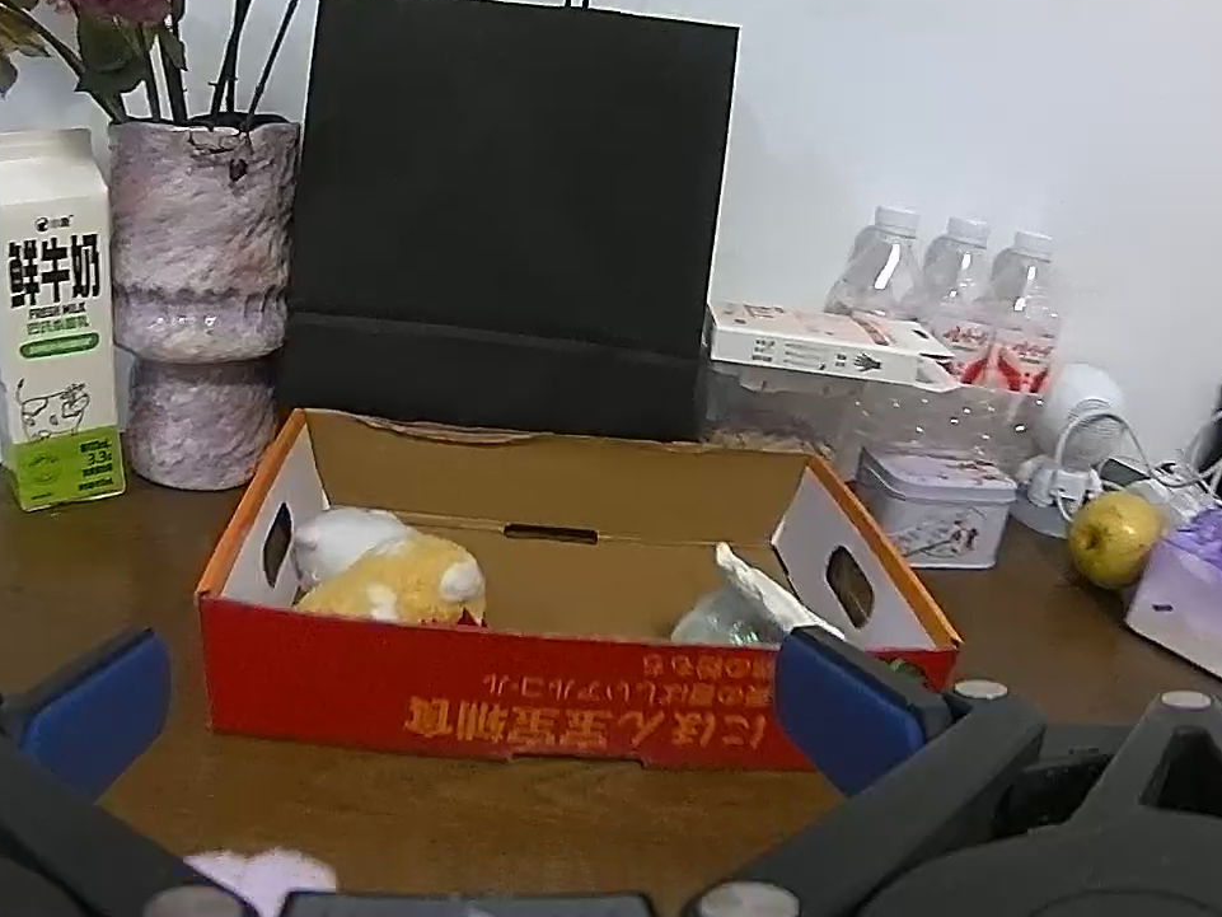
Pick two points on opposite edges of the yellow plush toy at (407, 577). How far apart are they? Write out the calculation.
Real size ≈ 7.0 cm
Edges: (332, 577), (482, 577)
Size in the image = 482 − 332 = 150 px
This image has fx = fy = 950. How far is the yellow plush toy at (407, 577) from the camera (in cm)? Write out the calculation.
Distance = focal length × real size / size in the image = 950 × 7.0 / 150 = 44.3 cm
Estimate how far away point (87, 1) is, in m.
0.438
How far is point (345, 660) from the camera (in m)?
0.370
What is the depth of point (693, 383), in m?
0.573
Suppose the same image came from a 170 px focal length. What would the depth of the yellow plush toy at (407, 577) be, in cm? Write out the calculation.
Distance = focal length × real size / size in the image = 170 × 7.0 / 150 = 7.9 cm
